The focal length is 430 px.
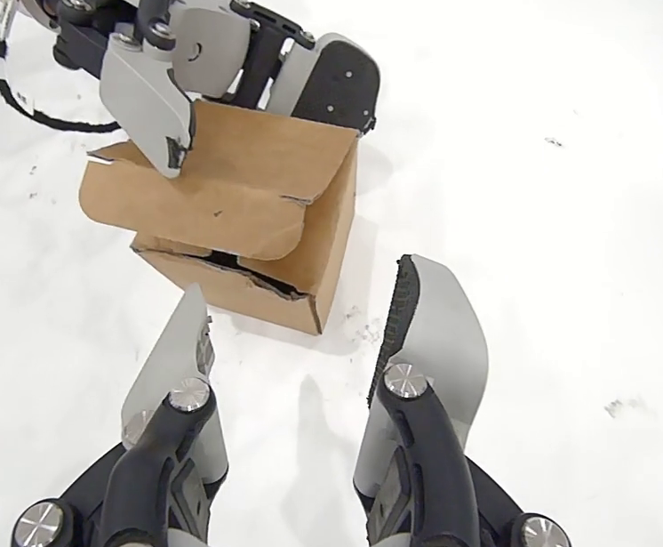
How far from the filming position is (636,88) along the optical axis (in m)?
0.286

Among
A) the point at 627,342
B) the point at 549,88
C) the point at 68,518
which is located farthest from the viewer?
the point at 549,88

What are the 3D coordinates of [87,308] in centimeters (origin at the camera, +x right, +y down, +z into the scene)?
(-15.7, 2.3, 25.5)

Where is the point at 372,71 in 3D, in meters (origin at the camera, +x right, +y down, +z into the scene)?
(0.016, -0.096, 0.209)

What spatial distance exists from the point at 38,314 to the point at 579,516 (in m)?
0.330

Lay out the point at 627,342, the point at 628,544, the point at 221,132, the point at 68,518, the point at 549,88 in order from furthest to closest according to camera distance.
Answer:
1. the point at 549,88
2. the point at 627,342
3. the point at 628,544
4. the point at 221,132
5. the point at 68,518

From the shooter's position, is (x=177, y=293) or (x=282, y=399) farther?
(x=177, y=293)

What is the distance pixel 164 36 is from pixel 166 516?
0.454ft

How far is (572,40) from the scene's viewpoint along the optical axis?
30.0cm

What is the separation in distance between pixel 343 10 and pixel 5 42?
0.225 meters

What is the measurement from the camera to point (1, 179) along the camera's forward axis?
0.288 meters

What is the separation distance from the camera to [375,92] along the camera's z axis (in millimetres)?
215

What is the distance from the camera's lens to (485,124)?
0.926 feet

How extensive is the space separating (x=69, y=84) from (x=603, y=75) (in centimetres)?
38.3

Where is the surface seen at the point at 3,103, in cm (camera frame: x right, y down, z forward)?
(-25.8, -13.1, 30.9)

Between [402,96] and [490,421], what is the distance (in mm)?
211

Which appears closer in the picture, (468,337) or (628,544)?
(468,337)

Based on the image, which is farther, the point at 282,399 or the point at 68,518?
the point at 282,399

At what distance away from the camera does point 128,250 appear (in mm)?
266

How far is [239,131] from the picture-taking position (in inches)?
6.74

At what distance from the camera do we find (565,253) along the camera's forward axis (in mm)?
254

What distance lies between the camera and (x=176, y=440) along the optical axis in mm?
72

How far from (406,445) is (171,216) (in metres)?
0.116
